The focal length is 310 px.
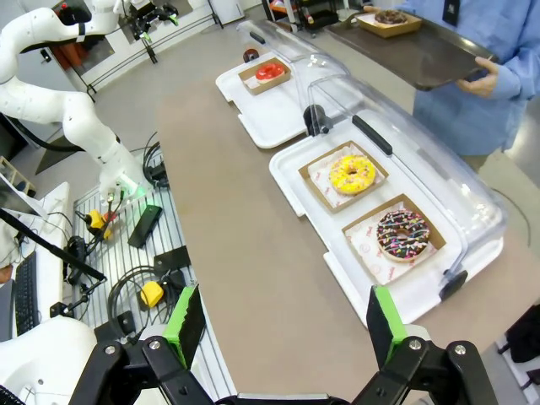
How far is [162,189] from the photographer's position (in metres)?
0.991

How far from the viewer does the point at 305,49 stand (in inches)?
25.36

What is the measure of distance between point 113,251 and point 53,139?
3665mm

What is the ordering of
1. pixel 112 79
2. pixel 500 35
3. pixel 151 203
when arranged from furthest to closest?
1. pixel 112 79
2. pixel 151 203
3. pixel 500 35

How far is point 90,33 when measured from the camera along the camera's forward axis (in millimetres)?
733

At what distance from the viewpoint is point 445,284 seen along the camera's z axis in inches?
16.34

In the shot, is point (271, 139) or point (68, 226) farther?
point (68, 226)

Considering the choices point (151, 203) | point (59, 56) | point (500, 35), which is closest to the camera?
point (500, 35)

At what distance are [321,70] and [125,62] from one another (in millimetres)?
4081

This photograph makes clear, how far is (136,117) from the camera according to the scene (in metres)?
2.728

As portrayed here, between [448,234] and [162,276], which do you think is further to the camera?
[162,276]

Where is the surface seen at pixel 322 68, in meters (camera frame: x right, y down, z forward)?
(0.104, -0.302, 0.606)

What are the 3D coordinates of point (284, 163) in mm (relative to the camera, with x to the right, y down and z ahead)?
(24, -104, 687)

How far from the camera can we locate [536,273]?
1.337ft

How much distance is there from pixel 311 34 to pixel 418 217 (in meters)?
2.971

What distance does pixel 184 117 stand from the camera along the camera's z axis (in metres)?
0.938

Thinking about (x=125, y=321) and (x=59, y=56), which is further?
(x=59, y=56)

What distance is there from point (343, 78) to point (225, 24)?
3842mm

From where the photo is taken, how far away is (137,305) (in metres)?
0.770

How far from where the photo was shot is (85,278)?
0.852m

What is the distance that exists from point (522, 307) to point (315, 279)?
39.3cm

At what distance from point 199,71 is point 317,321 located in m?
3.007

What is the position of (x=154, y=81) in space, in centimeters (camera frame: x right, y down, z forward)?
(-136.1, -145.6, 310.5)
